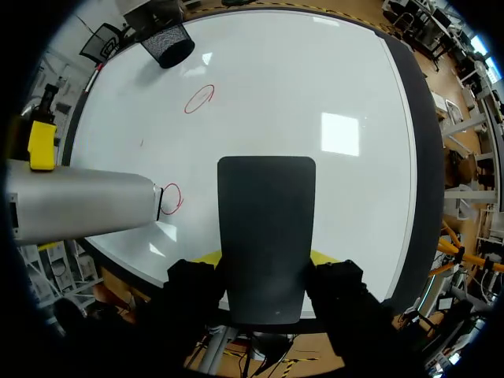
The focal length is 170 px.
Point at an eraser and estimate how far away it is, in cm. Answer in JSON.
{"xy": [267, 228], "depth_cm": 8.8}
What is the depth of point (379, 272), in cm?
18.4
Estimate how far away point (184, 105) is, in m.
0.21
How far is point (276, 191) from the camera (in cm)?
8.6
